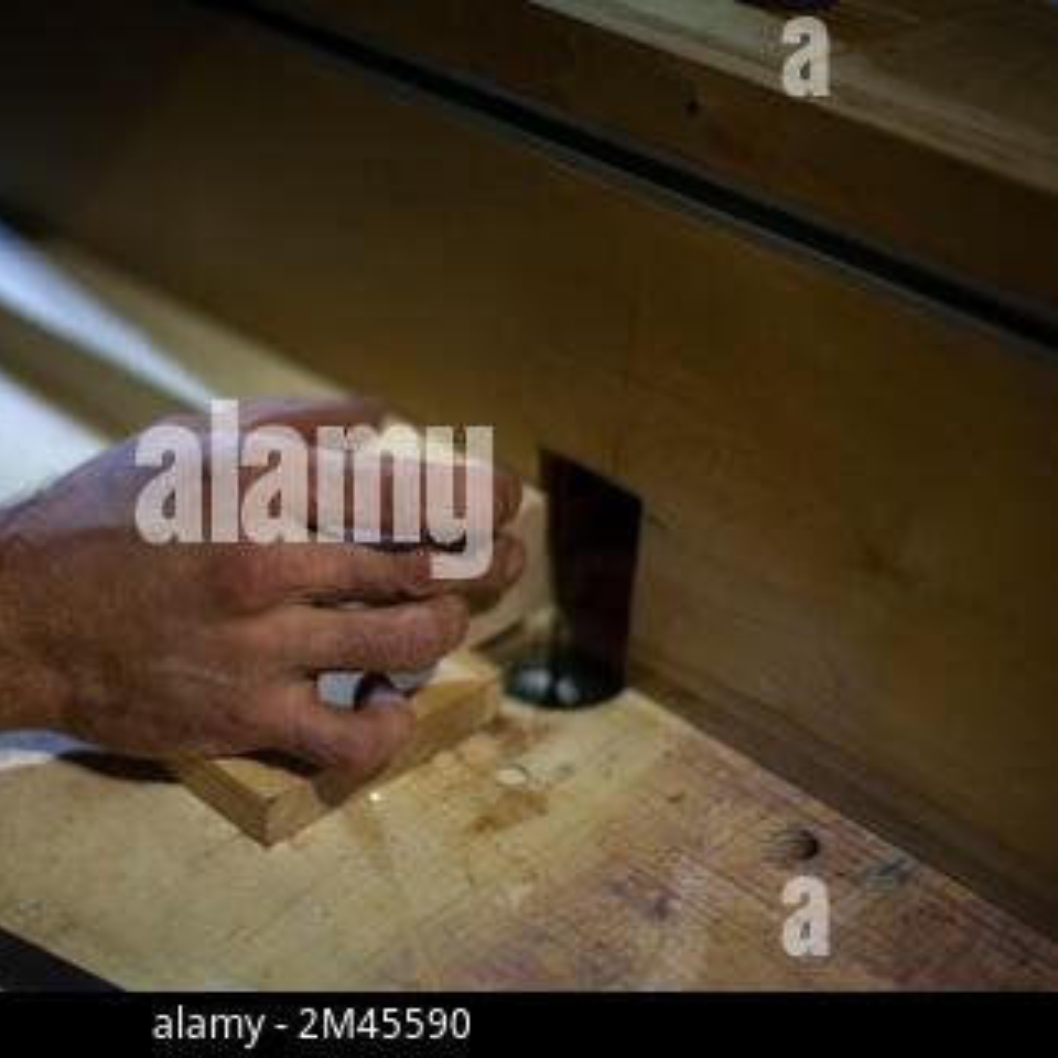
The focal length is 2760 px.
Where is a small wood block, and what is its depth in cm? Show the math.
Pixel: (322, 791)
Endpoints: (219, 811), (497, 692)
Apparent size = √((497 - 219)² + (811 - 692)²) = 302 px
True size ≈ 8.4 cm
Distance = focal length · true size / apparent size = 2760 · 8.4 / 302 = 76.8 cm
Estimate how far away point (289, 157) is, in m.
0.909
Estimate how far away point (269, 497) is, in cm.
77.6
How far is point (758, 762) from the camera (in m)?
0.806
